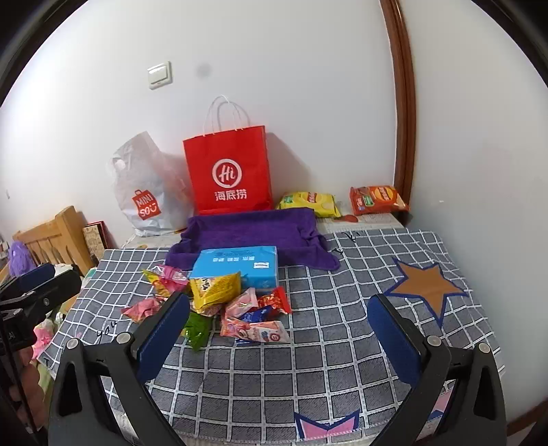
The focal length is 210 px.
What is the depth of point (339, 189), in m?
0.704
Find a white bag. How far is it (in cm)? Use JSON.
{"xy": [149, 191], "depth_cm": 52.7}
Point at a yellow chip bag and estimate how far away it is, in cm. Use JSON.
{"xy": [322, 203], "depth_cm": 62.1}
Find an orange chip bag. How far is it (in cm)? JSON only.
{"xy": [372, 199], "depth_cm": 62.3}
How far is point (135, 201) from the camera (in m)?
0.548
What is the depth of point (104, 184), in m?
0.651
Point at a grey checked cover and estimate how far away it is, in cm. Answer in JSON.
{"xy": [221, 392], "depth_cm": 21.4}
